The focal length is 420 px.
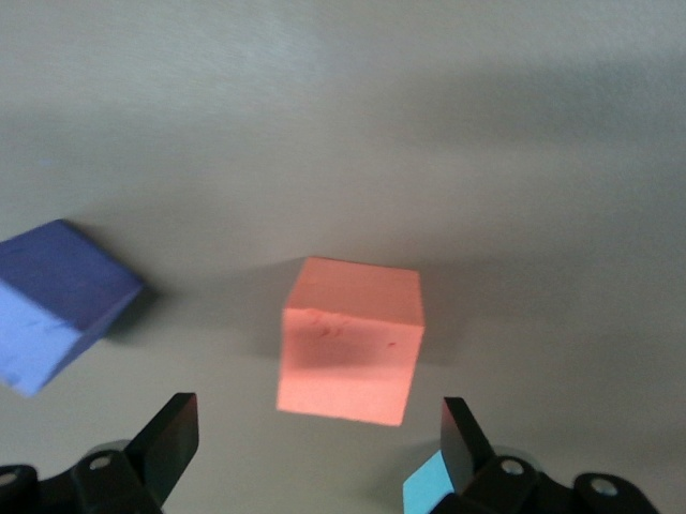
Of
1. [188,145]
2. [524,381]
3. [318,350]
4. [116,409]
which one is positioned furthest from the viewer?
[116,409]

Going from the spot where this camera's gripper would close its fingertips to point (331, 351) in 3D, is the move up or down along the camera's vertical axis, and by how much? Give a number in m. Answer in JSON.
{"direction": "up", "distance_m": 0.021}

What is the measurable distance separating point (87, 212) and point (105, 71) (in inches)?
3.19

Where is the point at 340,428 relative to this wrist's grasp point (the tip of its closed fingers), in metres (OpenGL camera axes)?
(0.006, -0.054, -0.124)

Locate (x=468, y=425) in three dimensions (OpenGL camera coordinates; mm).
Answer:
(38, -51, -128)

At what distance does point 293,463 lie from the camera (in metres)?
0.306

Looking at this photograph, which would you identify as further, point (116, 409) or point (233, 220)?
point (116, 409)

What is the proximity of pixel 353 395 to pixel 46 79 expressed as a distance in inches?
8.81

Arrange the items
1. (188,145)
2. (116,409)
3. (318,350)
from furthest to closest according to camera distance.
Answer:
1. (116,409)
2. (188,145)
3. (318,350)

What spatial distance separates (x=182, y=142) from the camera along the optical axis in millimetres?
218

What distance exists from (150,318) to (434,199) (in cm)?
19.2

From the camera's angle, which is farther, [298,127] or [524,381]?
[524,381]

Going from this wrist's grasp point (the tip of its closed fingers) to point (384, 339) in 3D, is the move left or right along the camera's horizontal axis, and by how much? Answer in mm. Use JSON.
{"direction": "right", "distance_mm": 27}

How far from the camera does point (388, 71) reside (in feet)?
0.640

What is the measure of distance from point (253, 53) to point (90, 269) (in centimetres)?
15.1

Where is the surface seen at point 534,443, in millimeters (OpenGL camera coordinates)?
(126, -122, -276)

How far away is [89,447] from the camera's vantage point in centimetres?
32.2

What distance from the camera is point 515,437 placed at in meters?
0.276

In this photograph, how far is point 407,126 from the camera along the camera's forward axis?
204mm

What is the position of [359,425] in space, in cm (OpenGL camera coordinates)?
(0.9, -11.3, -28.5)

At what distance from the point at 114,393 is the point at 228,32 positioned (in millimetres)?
253

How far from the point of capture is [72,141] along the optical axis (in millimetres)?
224

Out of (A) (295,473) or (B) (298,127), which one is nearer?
(B) (298,127)

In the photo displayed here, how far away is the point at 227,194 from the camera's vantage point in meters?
0.227

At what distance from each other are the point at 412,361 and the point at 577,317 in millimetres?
113

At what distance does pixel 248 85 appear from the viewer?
0.667 ft

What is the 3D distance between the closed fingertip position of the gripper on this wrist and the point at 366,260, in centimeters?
9.7
